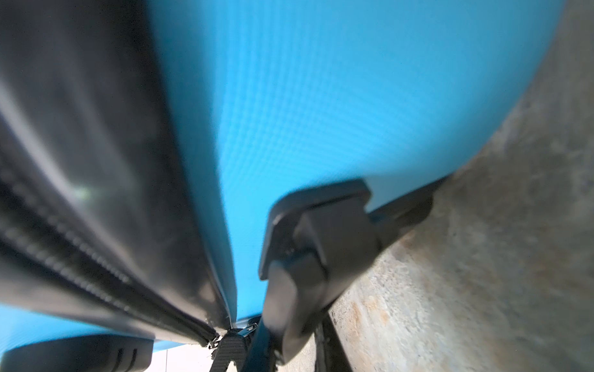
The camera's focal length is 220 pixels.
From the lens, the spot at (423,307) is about 101 mm away.
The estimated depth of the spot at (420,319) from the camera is 103 mm.
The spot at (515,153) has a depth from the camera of 67 mm.
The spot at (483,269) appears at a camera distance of 76 mm.
